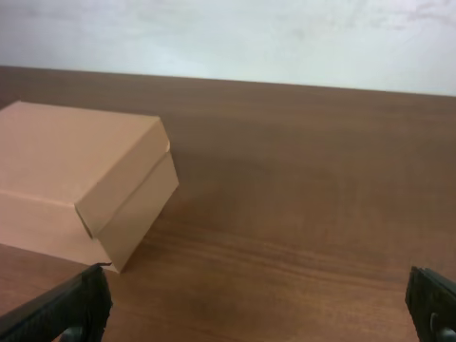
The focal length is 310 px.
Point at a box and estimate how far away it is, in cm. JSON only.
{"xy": [68, 179], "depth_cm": 25.9}
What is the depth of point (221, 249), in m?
0.32
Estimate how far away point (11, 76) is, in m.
0.70
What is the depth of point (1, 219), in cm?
28.7
